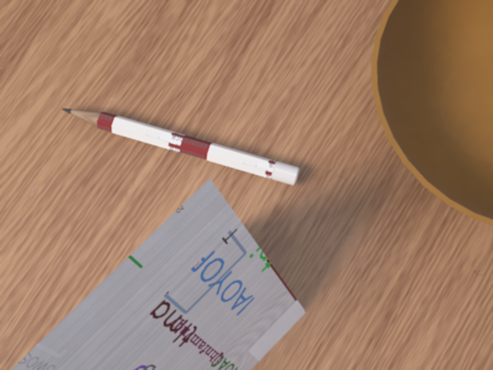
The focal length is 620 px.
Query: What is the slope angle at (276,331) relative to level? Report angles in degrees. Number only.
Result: 63
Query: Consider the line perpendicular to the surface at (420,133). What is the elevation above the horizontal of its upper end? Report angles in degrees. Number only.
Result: 55
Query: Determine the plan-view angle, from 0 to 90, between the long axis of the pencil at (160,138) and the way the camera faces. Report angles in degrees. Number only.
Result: 70
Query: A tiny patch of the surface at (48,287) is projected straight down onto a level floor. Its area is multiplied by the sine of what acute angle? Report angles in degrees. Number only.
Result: 90
